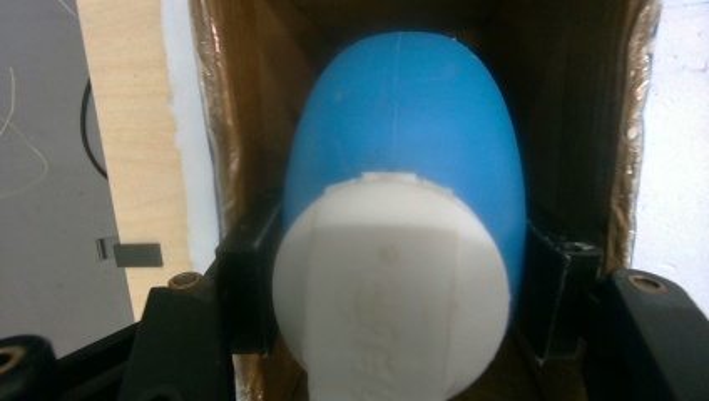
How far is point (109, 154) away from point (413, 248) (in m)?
0.33

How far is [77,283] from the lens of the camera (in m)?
1.16

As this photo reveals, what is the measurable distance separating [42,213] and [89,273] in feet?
0.78

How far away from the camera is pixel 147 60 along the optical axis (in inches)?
11.10

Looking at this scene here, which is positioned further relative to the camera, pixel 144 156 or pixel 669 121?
pixel 144 156

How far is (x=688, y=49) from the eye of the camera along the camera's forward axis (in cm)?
20.9

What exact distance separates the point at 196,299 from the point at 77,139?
4.268 feet

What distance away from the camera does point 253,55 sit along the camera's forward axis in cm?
10.7

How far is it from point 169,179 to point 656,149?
346 mm

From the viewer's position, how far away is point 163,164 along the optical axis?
0.972ft

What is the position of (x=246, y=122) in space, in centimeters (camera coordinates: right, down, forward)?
(-3.0, -2.2, 10.2)

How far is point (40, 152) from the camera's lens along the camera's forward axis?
109.6cm

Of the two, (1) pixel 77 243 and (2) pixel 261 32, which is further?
(1) pixel 77 243

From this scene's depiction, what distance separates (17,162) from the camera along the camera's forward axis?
1113 mm

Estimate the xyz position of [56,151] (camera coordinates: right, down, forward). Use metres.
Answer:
(-0.905, -0.150, 1.089)

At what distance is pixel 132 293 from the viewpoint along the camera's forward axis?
328 millimetres

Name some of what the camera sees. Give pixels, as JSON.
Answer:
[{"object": "white cap", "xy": [402, 208]}]

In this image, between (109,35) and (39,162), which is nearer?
(109,35)
